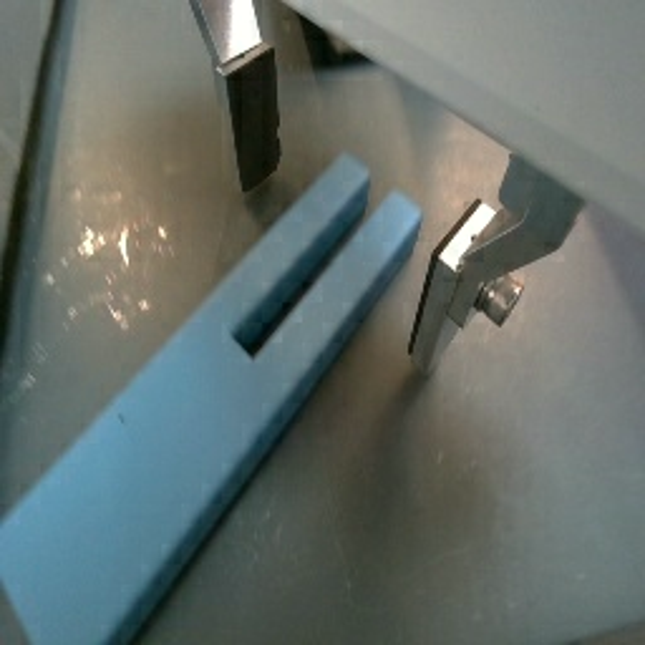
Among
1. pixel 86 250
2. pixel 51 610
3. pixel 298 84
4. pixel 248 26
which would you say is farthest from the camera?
pixel 298 84

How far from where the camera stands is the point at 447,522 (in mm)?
118

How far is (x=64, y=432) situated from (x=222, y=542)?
0.06 metres

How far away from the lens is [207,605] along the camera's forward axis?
109 millimetres

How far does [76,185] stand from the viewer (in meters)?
0.17

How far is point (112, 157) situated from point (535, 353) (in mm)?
191

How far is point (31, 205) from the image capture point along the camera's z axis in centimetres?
16.9

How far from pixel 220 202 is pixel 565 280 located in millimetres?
144

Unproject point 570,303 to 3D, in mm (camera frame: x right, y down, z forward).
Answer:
(99, -5, 150)

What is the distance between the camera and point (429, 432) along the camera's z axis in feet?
0.43

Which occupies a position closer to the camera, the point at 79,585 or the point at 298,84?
the point at 79,585

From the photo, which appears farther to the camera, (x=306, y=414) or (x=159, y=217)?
(x=159, y=217)

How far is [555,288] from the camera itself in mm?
153

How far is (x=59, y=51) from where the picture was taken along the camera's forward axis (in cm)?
21.6

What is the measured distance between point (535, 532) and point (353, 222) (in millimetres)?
104

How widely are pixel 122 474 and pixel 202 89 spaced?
15.5 cm

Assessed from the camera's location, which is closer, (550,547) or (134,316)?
(550,547)

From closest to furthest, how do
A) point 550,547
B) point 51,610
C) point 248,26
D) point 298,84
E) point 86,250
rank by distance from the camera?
1. point 51,610
2. point 550,547
3. point 248,26
4. point 86,250
5. point 298,84

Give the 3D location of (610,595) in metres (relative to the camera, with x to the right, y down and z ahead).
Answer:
(0.084, 0.058, 0.111)

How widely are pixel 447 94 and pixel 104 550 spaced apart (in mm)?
111

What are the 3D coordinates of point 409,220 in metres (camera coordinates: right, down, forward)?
(0.035, -0.028, 0.146)

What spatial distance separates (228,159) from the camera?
18.1 centimetres

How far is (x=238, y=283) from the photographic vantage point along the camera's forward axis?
0.13 metres
